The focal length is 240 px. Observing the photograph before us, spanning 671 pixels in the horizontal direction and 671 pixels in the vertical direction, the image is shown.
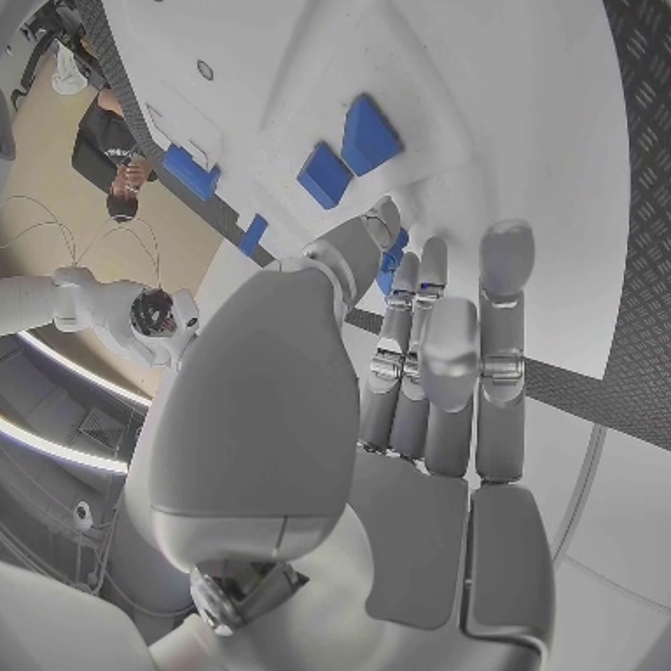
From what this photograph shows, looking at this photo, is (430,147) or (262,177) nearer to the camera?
(430,147)

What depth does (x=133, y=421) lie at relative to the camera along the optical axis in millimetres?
2478

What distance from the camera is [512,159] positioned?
58 millimetres

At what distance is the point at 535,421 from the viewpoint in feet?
2.130

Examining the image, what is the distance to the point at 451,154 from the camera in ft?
0.215

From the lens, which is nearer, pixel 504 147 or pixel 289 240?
pixel 504 147

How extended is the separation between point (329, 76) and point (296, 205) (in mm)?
131

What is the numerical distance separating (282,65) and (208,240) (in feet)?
7.032

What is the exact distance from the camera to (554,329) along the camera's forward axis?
0.363ft

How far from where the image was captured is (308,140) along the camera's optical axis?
0.100m

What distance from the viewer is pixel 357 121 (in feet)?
0.215

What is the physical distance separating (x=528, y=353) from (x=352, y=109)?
191mm

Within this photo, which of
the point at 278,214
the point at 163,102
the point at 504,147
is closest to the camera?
the point at 504,147

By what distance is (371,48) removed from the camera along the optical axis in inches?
1.90

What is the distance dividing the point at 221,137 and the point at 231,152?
2.2cm

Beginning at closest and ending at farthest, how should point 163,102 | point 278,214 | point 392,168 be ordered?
1. point 392,168
2. point 163,102
3. point 278,214

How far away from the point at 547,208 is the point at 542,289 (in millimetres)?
47

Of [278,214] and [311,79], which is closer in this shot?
[311,79]

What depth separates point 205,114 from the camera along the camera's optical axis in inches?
5.32

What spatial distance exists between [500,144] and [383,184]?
53 mm

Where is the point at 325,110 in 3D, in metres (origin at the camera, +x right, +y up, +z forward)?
(-0.004, 0.072, 0.079)

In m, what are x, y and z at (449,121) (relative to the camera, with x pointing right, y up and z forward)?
(0.036, 0.053, 0.057)

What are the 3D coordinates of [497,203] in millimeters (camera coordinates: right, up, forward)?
(65, 42, 76)
